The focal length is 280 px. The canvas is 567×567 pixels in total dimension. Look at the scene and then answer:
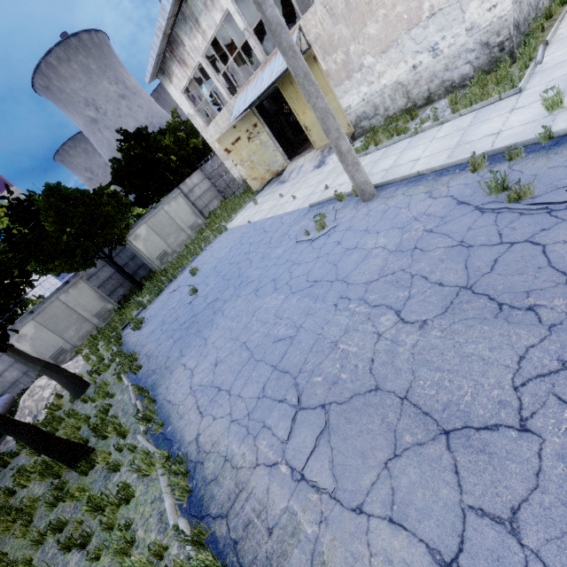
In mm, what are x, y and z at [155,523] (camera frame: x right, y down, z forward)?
(-2090, 3913, 4629)

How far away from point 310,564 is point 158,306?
537 inches

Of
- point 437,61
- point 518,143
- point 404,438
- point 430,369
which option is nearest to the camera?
point 404,438

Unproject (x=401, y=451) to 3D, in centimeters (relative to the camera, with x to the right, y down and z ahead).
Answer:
(134, 191, 322)

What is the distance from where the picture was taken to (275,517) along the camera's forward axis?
11.6 ft

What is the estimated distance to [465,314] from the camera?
3936mm

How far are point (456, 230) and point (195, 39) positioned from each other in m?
18.2

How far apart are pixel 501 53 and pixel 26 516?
18.7 meters

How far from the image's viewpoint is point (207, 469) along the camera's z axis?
4773 millimetres

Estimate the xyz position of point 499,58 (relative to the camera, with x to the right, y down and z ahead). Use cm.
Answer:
(678, -706, 891)

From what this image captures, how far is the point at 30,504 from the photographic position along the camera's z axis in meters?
7.32

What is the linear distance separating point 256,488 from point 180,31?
2144 cm

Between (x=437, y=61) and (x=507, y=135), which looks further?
(x=437, y=61)

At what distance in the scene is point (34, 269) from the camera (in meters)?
21.7

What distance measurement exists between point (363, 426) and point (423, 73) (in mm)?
12790

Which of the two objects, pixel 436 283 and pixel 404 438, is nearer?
pixel 404 438

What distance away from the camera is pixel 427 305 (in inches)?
175

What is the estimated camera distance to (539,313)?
337 centimetres

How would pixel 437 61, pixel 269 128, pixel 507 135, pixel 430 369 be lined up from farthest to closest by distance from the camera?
pixel 269 128
pixel 437 61
pixel 507 135
pixel 430 369

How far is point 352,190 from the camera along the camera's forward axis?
8.95 metres

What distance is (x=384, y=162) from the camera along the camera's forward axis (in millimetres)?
9805

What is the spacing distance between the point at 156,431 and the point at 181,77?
21.1 m

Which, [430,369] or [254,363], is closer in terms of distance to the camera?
[430,369]
